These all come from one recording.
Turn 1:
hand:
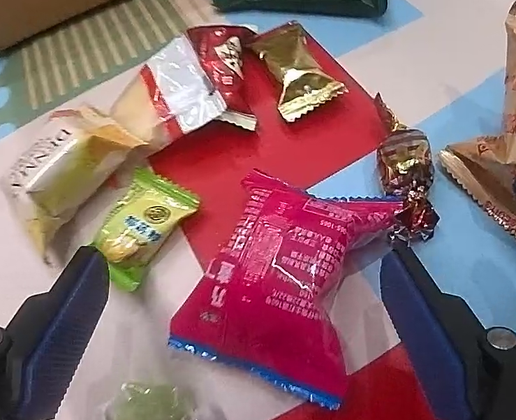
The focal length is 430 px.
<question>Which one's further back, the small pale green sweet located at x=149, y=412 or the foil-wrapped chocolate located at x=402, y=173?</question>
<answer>the foil-wrapped chocolate</answer>
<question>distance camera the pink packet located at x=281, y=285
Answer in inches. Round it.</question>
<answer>approximately 5 inches</answer>
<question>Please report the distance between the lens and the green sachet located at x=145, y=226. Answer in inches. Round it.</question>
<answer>approximately 6 inches</answer>
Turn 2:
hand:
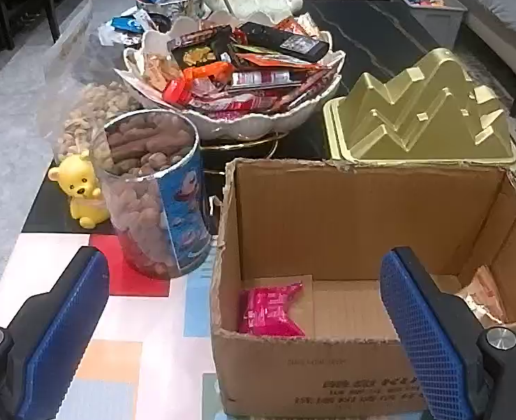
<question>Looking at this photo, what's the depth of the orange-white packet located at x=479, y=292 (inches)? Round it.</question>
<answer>approximately 13 inches</answer>
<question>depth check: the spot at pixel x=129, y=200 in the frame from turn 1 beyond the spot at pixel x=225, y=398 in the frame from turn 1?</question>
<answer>yes</answer>
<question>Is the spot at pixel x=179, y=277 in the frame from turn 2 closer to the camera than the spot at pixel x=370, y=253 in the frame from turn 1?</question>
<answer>no</answer>
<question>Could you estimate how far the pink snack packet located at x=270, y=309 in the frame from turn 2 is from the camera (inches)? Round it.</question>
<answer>approximately 14 inches</answer>
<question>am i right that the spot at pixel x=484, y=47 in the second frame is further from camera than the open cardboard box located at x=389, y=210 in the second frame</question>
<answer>yes</answer>
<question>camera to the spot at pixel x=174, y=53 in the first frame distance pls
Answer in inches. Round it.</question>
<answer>approximately 7 inches</answer>
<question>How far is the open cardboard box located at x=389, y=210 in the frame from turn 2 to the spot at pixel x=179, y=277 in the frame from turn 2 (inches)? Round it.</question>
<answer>approximately 8 inches</answer>
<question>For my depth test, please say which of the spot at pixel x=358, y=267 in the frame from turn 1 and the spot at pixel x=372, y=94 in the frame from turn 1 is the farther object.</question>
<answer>the spot at pixel x=372, y=94 in the frame from turn 1</answer>
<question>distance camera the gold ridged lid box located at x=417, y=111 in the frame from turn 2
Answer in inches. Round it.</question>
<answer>approximately 15 inches</answer>
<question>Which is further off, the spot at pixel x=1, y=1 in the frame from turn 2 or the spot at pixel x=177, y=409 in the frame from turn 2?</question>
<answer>the spot at pixel x=1, y=1 in the frame from turn 2</answer>
